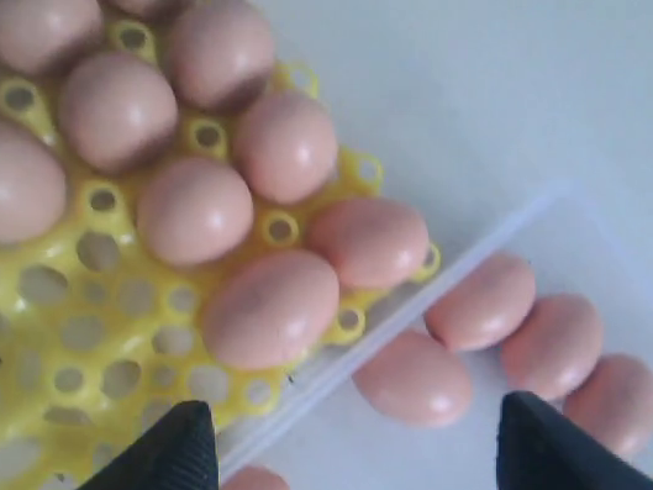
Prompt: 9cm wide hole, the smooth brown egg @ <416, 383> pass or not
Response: yep

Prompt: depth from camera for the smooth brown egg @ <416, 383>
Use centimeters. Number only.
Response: 26

